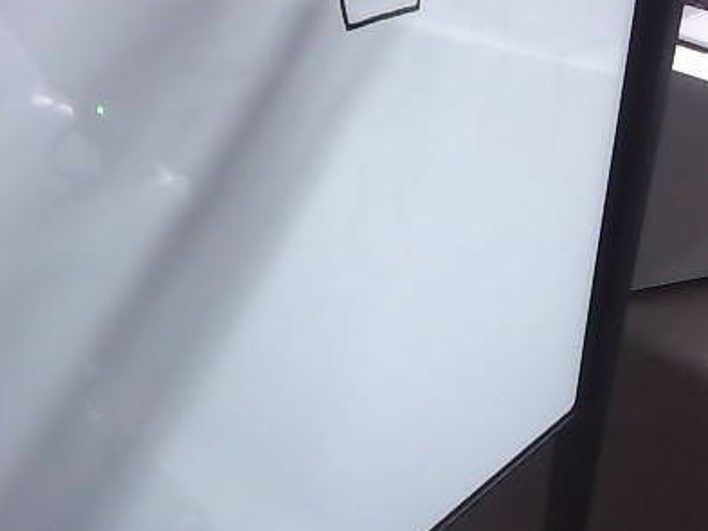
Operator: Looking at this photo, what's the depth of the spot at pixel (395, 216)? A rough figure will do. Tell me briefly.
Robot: Maybe 459 mm.
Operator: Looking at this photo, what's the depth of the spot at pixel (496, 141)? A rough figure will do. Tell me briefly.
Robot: Maybe 499 mm.
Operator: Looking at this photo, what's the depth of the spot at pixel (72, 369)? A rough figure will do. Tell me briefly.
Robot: Maybe 343 mm.
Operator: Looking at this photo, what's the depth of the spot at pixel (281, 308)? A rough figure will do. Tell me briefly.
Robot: Maybe 422 mm.
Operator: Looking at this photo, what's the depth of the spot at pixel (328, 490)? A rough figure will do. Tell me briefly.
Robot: Maybe 525 mm.
